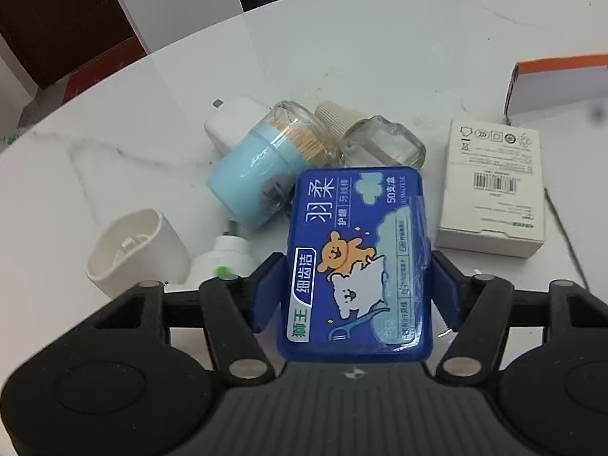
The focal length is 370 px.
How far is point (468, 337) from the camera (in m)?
0.07
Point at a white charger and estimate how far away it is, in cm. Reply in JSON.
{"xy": [232, 125], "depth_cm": 22.7}
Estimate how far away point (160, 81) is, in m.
0.31
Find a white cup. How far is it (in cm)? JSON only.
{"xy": [135, 254], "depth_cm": 14.6}
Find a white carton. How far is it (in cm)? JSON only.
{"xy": [495, 195], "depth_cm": 18.6}
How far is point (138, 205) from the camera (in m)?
0.23
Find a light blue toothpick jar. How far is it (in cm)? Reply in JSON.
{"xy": [257, 176], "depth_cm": 18.8}
